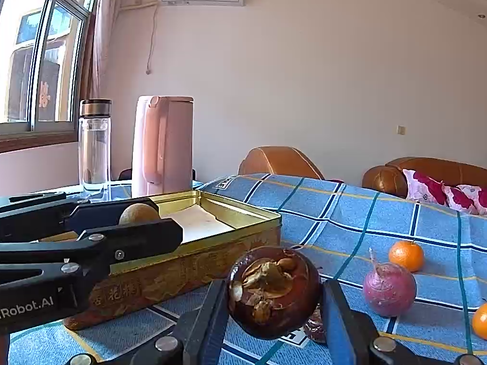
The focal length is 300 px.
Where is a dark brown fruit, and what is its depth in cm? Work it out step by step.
Location: (275, 291)
Edges: (229, 292), (320, 292)
Span in the image = 320 − 229 = 91 px
Physical span ≈ 3.6 cm
Distance = focal length × physical span / span in the image = 300 × 3.6 / 91 = 11.9 cm
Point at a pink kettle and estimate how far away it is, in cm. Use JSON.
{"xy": [163, 118], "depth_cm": 50.7}
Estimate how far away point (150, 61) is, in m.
2.285
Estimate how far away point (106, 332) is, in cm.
19.8
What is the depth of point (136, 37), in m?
2.188
